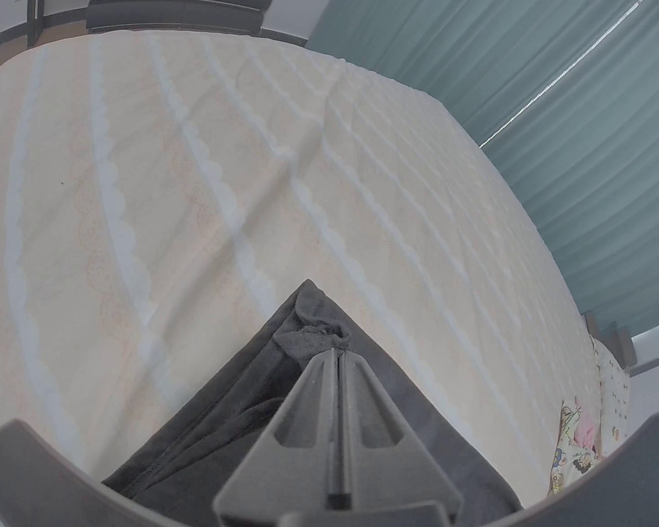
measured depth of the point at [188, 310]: 12.3 cm.
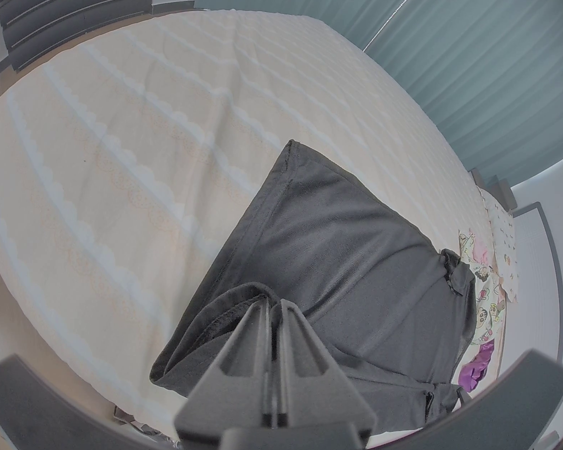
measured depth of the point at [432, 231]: 35.5 cm.
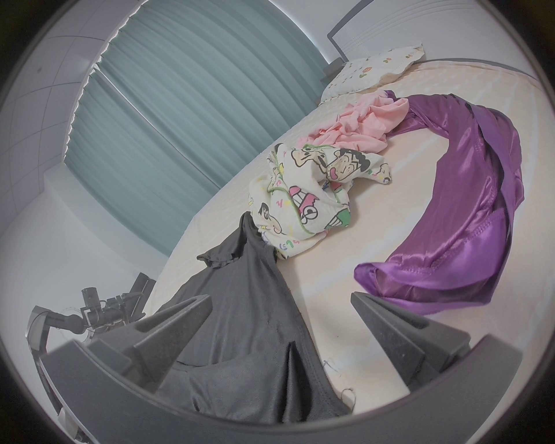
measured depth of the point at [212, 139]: 131.0 cm.
